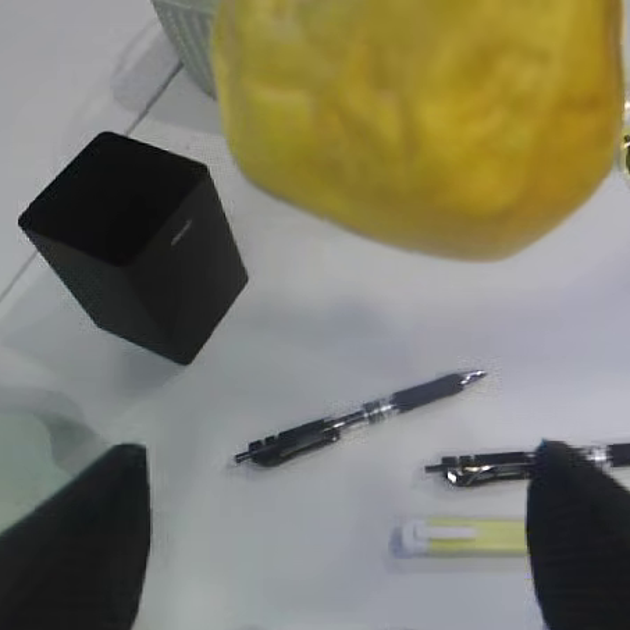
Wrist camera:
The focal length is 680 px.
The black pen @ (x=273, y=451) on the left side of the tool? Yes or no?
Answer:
Yes.
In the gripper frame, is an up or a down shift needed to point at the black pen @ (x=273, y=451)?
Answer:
Down.
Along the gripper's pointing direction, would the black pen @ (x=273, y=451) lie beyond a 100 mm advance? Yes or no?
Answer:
Yes.
